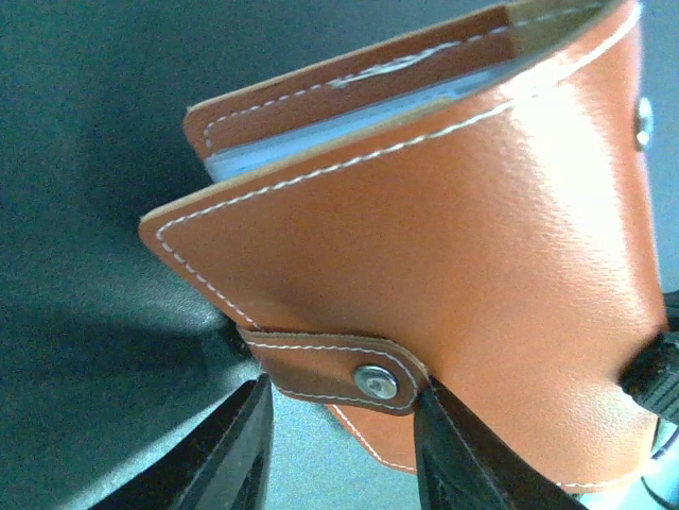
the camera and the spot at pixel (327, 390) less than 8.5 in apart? yes
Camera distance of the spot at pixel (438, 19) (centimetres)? 12.0 cm
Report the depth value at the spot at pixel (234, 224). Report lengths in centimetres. 6.5 cm
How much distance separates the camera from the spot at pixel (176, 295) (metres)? 0.091 m
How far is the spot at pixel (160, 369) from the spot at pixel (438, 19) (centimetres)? 11.9 cm
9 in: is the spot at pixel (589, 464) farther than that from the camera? no
